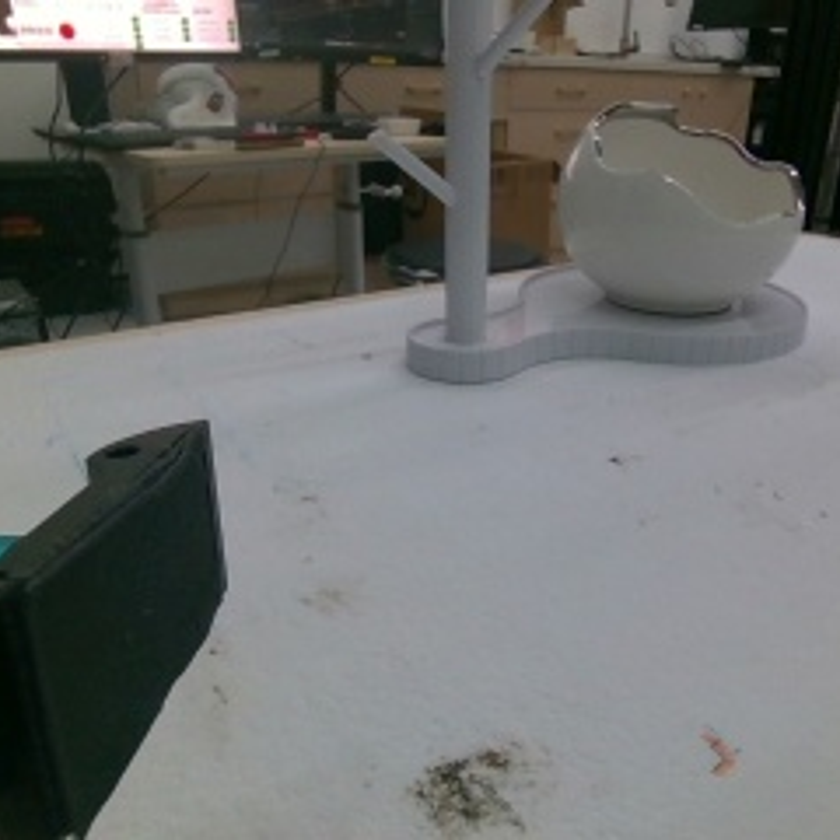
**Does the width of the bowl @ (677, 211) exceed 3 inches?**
Yep.

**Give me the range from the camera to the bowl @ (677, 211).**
14.7 inches or so.

